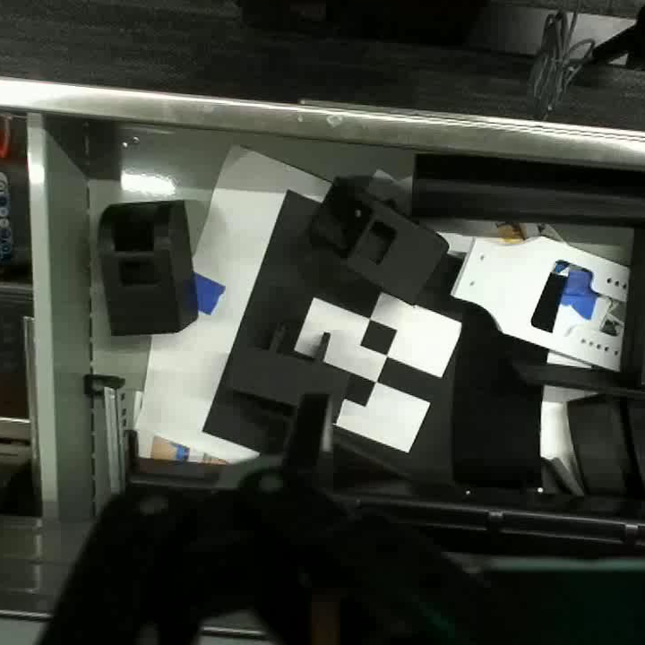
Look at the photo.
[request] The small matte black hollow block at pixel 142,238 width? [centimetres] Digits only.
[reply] 5.4
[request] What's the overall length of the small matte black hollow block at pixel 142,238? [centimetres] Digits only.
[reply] 8.4
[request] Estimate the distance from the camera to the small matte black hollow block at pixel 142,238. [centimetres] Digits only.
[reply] 41.2
